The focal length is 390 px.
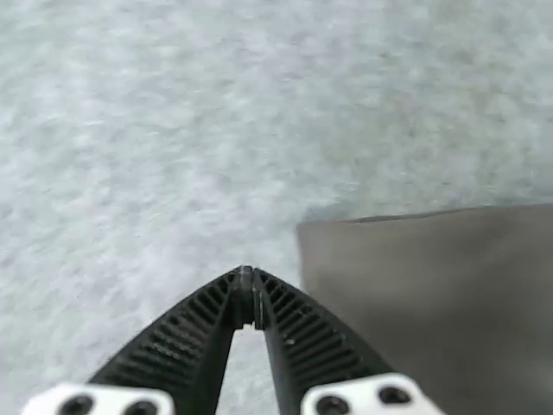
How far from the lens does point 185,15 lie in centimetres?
17.2

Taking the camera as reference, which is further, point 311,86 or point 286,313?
point 311,86

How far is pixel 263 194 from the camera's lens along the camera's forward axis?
0.601 feet

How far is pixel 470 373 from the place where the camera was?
19.6cm

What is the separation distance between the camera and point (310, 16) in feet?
0.561

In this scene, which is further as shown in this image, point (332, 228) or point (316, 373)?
point (332, 228)

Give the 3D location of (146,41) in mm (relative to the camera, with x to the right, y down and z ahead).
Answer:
(-53, -72, 174)

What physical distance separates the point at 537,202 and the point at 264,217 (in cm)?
12.6

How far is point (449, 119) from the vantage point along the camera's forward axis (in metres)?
0.176

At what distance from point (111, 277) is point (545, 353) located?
217 millimetres

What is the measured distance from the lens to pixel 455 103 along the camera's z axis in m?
0.175

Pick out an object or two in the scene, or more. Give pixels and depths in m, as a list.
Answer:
- bare table (174,130): 0.180 m
- folded dark shirt (432,293): 0.190 m

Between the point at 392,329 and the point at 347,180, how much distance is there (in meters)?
0.077

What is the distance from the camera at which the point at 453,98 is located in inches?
6.89

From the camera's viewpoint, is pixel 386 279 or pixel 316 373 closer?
pixel 316 373

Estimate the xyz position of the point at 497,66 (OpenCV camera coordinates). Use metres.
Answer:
(0.101, -0.060, 0.173)

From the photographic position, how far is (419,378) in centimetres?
19.6

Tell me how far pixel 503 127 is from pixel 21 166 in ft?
0.728
